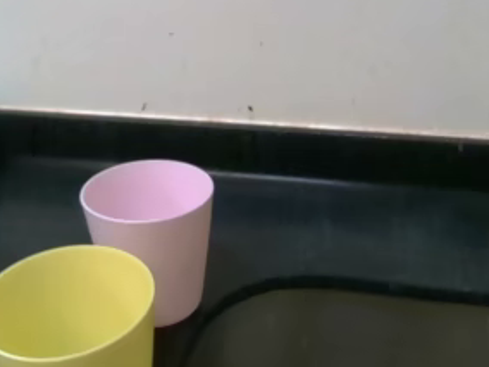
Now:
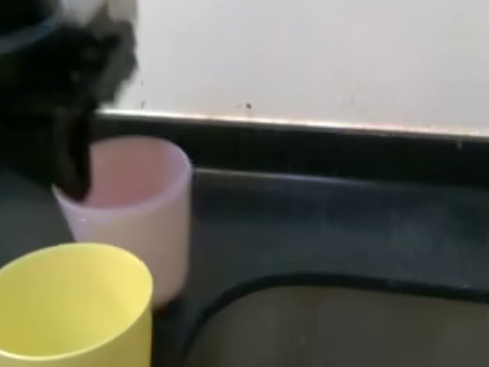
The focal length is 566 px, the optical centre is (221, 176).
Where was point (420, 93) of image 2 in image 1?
[422, 96]
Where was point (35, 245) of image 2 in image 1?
[38, 247]
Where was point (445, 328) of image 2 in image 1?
[446, 330]
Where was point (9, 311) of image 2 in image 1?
[12, 312]
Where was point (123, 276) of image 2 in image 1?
[125, 279]
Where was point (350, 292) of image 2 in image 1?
[351, 294]
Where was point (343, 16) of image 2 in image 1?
[344, 19]
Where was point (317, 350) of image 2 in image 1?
[319, 352]
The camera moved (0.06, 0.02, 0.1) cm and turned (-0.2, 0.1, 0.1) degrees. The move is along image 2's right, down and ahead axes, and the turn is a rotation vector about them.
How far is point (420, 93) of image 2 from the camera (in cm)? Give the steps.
Match in image 1: (422, 96)
Lens distortion: small
With the camera's turn undone = (422, 96) rotated by (0.2, -0.1, -0.1) degrees = (421, 94)
Shift in x = 421 - 420 = 1 px, too small to triangulate
Estimated depth: about 48.2 cm
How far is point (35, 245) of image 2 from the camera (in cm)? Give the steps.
Match in image 1: (38, 247)
Lens distortion: small
With the camera's turn undone = (38, 247) rotated by (0.2, -0.1, -0.1) degrees = (37, 245)
Shift in x = 37 - 35 = 2 px, too small to triangulate
Estimated depth: about 41.8 cm
